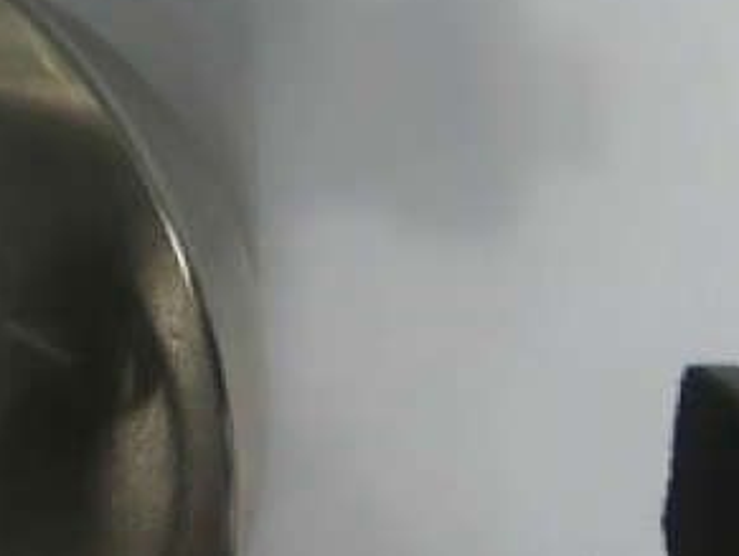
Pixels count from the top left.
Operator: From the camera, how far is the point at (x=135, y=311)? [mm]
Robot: 281 mm
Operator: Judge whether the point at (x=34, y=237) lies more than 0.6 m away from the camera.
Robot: no
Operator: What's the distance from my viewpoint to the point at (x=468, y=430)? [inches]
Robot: 10.8 in
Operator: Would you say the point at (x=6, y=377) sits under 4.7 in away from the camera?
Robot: no
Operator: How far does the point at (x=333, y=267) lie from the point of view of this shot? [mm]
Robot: 279 mm
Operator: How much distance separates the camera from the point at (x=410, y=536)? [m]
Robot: 0.279 m
